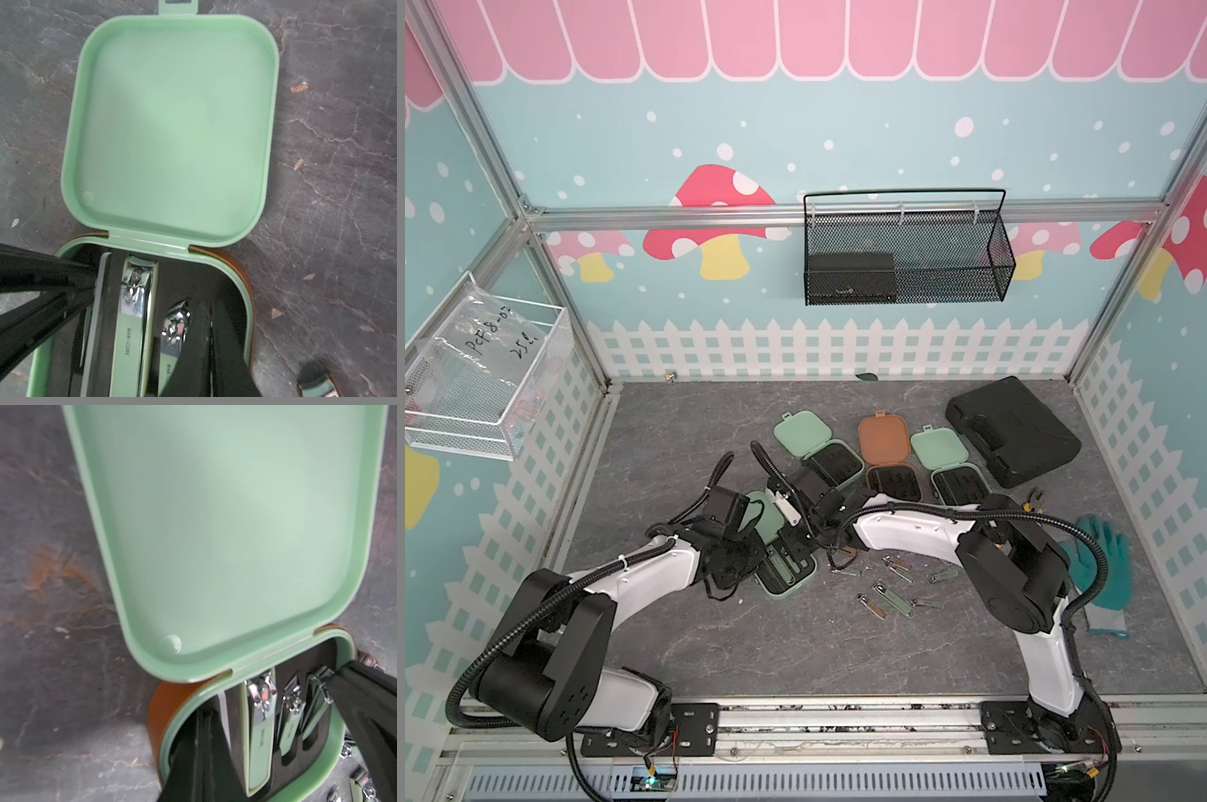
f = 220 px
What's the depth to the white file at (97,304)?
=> I'd estimate 0.125 m.
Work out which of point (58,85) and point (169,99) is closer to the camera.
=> Point (169,99), I think.
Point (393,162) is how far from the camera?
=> It's 0.106 m away.
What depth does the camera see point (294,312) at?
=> 0.112 m or so.
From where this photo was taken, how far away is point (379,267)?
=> Estimated at 0.105 m.
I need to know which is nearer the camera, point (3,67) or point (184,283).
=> The closer one is point (184,283).
